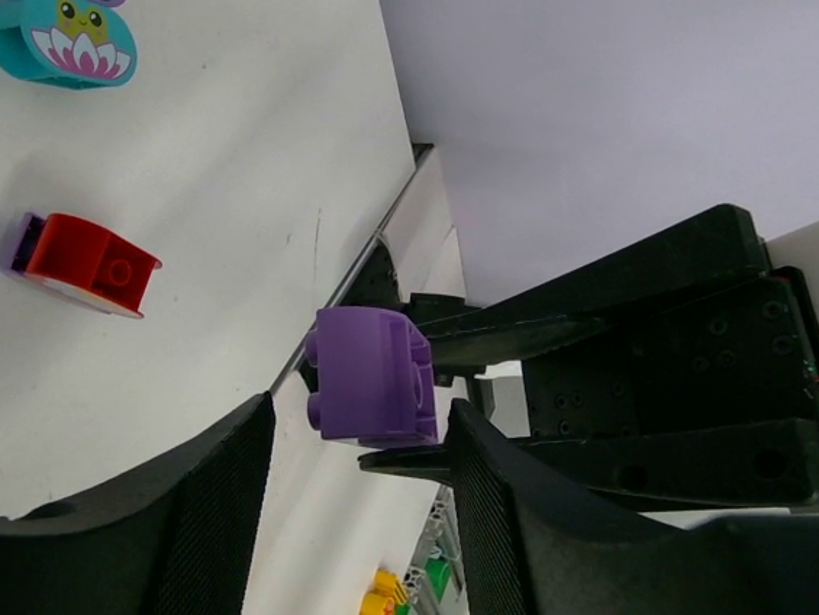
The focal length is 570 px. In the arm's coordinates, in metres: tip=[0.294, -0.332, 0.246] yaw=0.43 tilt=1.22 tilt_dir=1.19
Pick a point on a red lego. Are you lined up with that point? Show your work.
Red lego: pixel (71, 256)
Going straight down, the gripper lands at: (358, 403)
Offset right in the image ≈ 0.047 m (as if seen from straight overhead; perspective puts the point's pixel left of the landing spot)
Offset up in the image ≈ 0.033 m
Image right, in the arm's axes = (cos(yaw), sin(yaw)) = (cos(0.43), sin(0.43)) = (0.909, 0.417)
Image up, in the arm's axes = (-sin(yaw), cos(yaw)) = (-0.417, 0.909)
Move = offset right * image right + offset up * image up = 0.047 * (0.909, 0.417) + 0.033 * (-0.417, 0.909) = (0.029, 0.050) m
Target = tip + move = (0.294, -0.332) + (0.029, 0.050) = (0.323, -0.282) m
Length of the move = sqrt(0.029^2 + 0.050^2) = 0.058 m
Lined up (within 0.02 m)? 0.058 >= 0.02, so no
